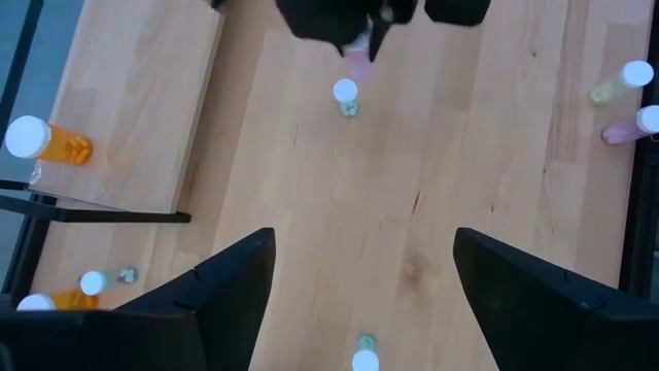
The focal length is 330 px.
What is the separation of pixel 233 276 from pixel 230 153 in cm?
39.0

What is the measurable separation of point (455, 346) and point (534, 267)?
35.9cm

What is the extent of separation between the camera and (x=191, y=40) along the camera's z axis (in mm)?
416

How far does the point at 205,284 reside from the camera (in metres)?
0.07

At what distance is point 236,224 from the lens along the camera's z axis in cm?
42.9

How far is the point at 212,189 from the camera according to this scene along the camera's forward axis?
0.44 m

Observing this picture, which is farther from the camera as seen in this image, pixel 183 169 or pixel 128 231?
pixel 128 231

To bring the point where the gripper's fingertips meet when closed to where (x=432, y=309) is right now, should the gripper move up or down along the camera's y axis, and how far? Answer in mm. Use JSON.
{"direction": "down", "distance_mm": 121}

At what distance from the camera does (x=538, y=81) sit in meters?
0.41

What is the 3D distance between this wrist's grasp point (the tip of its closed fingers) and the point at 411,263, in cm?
30.7

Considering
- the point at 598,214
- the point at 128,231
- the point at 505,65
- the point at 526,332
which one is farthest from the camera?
the point at 128,231

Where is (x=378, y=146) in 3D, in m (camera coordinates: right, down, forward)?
(0.058, -0.053, 0.419)

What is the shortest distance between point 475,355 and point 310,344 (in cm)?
19.0

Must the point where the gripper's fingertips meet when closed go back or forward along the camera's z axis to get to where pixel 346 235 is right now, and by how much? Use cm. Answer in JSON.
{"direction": "forward", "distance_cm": 30.1}

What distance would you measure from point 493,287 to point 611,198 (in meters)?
0.41

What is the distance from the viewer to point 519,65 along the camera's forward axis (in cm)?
41.0

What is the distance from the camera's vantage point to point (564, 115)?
15.61 inches

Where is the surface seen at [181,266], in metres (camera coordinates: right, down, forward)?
(-0.195, 0.100, 0.430)

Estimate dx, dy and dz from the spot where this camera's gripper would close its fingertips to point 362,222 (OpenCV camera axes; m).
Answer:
(0.027, 0.021, 0.300)

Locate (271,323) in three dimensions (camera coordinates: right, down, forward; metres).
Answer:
(-0.075, 0.164, 0.408)

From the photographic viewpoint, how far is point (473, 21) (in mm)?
211

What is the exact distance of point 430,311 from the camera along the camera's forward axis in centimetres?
38.8

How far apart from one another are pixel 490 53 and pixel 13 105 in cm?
196.5

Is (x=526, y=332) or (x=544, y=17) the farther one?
(x=544, y=17)

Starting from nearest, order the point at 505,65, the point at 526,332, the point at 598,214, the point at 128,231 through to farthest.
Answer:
1. the point at 526,332
2. the point at 598,214
3. the point at 505,65
4. the point at 128,231

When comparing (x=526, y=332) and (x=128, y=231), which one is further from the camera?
(x=128, y=231)

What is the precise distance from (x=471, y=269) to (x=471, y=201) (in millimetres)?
330
